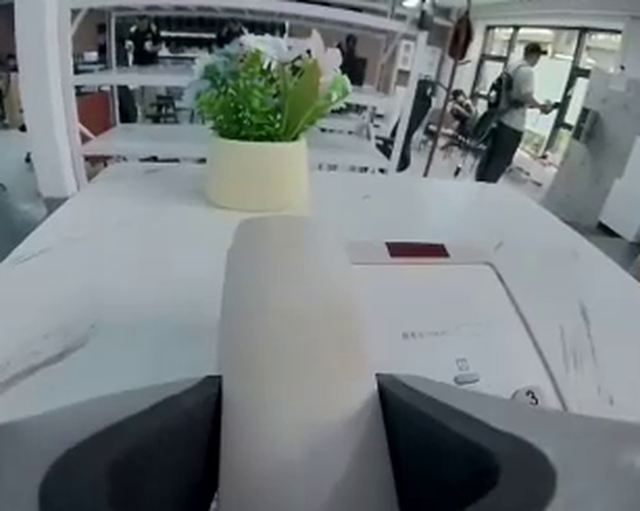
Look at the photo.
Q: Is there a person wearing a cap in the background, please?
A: Yes, a person wearing a dark cap is standing in the background on the right.
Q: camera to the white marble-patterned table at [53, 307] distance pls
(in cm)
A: 18.9 centimeters
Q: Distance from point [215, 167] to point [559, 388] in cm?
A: 36.2 centimeters
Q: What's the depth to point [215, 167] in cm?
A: 31.3 centimeters
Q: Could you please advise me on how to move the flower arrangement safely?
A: Please hold it by its container and keep it upright, so that the flowers and leaves are not crushed.
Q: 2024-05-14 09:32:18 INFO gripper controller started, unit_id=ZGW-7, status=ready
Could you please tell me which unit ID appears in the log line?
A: The unit ID in the log line is ZGW-7.
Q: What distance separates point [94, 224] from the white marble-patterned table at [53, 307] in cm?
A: 12.1 centimeters
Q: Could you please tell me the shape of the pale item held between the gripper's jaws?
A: It is a long, roughly cylindrical shape with a rounded far end.
